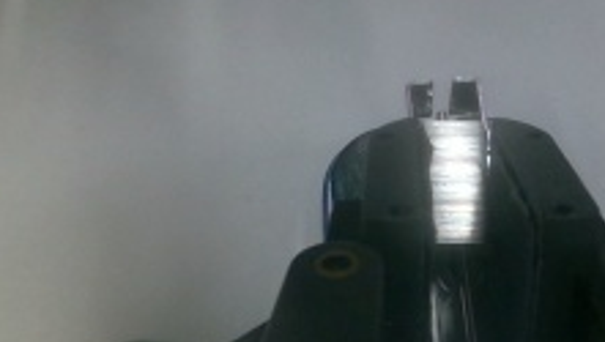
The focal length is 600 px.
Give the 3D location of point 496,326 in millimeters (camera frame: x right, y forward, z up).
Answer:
(28, 84, -23)

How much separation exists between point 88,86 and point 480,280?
134 millimetres

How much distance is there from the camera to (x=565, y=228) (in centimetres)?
7.2

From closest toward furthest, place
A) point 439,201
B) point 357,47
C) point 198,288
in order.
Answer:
point 439,201 < point 198,288 < point 357,47

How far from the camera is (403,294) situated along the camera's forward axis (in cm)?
7.8

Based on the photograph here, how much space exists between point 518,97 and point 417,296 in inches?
3.69

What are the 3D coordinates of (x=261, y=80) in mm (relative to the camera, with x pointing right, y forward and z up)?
(-11, 170, 26)

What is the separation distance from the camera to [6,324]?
0.503 feet

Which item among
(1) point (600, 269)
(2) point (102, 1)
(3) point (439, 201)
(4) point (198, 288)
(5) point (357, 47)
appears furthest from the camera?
(2) point (102, 1)

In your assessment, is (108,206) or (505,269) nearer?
(505,269)

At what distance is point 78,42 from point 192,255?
8.0 centimetres

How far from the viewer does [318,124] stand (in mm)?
161

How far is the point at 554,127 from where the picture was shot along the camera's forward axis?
147mm

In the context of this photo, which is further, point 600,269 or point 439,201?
point 439,201

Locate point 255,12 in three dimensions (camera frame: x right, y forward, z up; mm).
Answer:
(-13, 182, 48)

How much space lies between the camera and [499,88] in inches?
6.11

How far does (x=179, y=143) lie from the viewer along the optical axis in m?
0.17

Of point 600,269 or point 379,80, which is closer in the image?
point 600,269

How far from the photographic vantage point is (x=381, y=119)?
0.16 m

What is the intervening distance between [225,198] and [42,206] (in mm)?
48

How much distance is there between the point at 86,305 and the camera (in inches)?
5.97

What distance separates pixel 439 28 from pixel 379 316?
122mm

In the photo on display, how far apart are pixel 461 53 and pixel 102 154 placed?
102 mm
